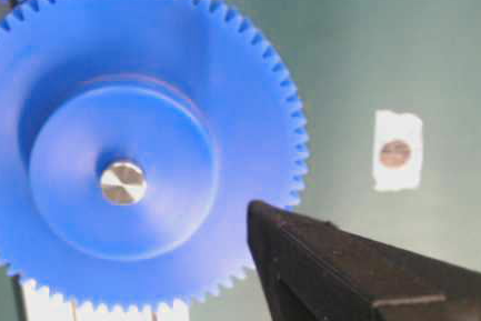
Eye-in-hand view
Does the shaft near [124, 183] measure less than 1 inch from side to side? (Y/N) Y
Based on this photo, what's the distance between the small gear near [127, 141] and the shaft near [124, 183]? About 0.4 inches
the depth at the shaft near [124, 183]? About 7.2 inches
